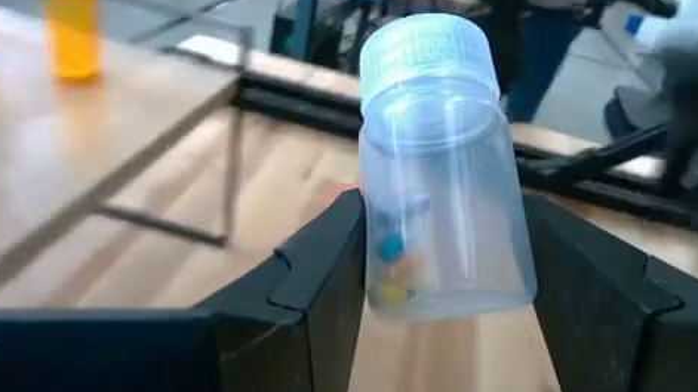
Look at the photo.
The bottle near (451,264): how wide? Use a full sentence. A gripper closing on the bottle near (451,264) needs an opening of about 3.4cm.
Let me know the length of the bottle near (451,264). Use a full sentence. The object referred to as the bottle near (451,264) is roughly 7.0cm long.
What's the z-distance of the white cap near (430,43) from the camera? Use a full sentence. The distance from the camera to the white cap near (430,43) is 11.5cm.
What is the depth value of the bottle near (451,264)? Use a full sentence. The depth at the bottle near (451,264) is 9.3cm.
